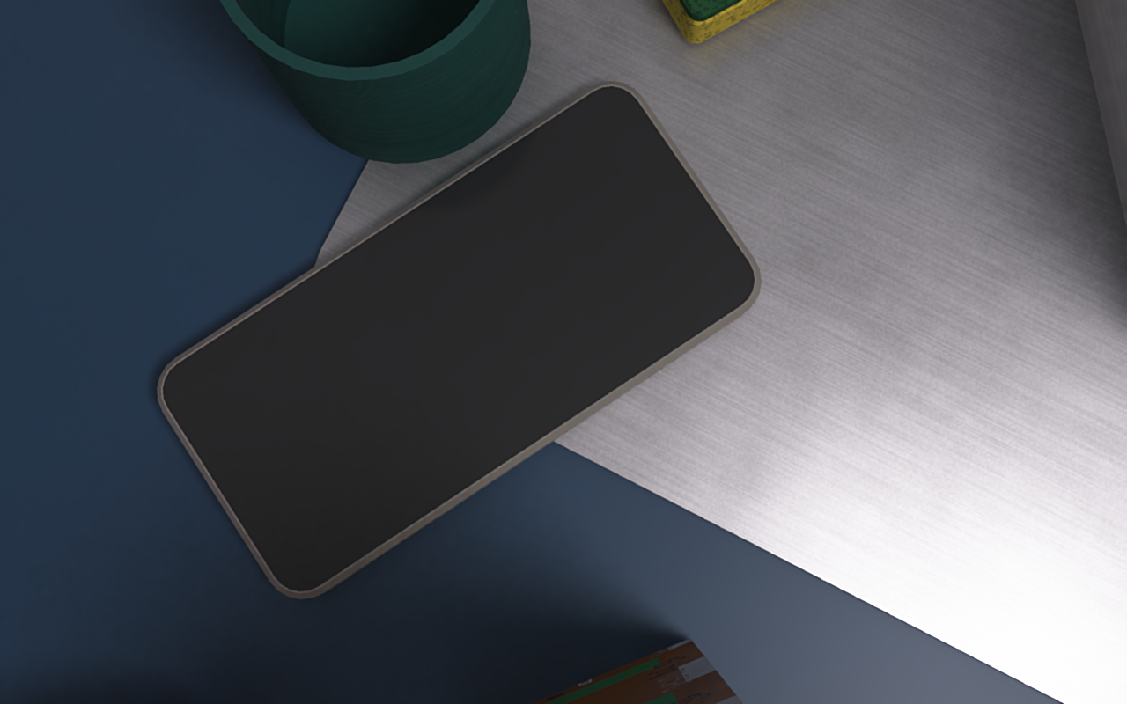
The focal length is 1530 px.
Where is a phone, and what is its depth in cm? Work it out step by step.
Location: (457, 339)
Endpoints: (216, 497), (698, 179)
Span in pixels = √((698 − 216)² + (497 − 179)²) = 577 px
Physical span ≈ 15.3 cm
Distance from the camera = focal length × physical span / span in pixels = 1530 × 15.3 / 577 = 40.6 cm
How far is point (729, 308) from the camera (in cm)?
40.4
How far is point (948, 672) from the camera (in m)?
0.403
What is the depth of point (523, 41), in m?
0.399
